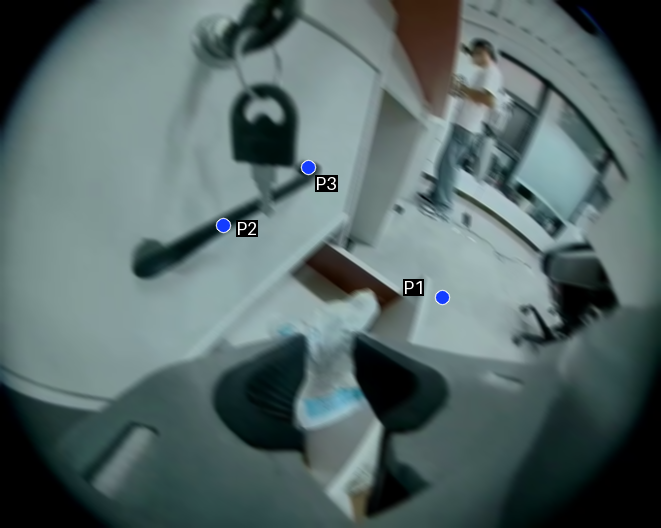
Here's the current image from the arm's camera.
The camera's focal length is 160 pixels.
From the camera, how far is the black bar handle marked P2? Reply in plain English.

Depth: 5.2 cm.

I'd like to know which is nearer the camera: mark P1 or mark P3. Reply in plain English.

Mark P3.

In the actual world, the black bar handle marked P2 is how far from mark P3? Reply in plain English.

That's roughly 6.6 cm.

